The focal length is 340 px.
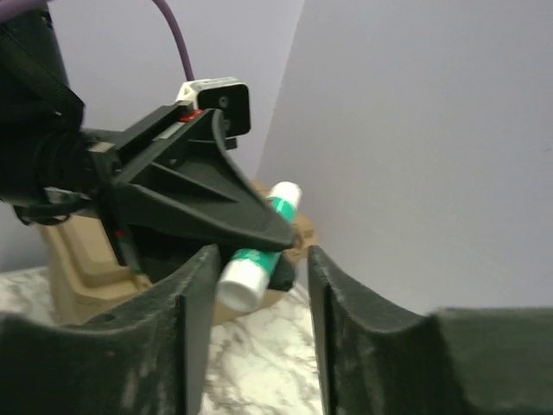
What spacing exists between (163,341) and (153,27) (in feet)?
2.229

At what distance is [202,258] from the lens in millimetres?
127

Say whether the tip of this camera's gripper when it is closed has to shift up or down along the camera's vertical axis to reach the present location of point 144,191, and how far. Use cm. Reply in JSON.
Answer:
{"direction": "up", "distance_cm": 2.8}

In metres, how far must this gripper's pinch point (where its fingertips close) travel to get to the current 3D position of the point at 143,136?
0.097

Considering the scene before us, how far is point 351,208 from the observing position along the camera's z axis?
74.0cm

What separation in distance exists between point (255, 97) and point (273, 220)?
723 mm

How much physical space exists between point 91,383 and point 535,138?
61.8cm

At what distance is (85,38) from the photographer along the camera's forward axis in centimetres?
55.2

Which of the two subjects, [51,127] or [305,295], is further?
[305,295]

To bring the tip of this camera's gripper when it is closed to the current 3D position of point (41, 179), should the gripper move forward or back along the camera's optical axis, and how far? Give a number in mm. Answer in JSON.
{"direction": "forward", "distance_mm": 46}

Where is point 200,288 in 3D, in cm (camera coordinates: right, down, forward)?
(-2.3, 2.3, 9.8)

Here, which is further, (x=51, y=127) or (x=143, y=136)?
(x=51, y=127)

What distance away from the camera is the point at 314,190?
0.811m

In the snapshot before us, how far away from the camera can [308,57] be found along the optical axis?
2.550 feet

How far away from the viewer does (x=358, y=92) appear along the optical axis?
0.697 metres

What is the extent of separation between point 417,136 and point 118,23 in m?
0.561

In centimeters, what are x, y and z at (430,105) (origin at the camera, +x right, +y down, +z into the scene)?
(26.8, -18.6, 59.6)

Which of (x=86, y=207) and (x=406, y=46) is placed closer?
(x=86, y=207)

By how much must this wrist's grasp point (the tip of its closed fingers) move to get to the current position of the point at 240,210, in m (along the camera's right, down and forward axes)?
(-0.013, -0.019, 0.013)

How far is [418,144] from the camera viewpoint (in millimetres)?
621

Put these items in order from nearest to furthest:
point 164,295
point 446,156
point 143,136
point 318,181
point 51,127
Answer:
point 164,295 → point 143,136 → point 51,127 → point 446,156 → point 318,181

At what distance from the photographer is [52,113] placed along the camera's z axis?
0.197 meters

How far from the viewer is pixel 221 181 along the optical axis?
18.1 centimetres

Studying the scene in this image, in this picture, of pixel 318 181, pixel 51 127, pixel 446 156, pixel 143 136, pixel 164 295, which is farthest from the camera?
pixel 318 181

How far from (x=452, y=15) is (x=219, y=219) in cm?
60.3

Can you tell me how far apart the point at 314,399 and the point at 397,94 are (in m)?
0.571

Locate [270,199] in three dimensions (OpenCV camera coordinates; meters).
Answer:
(-0.005, -0.006, 0.179)
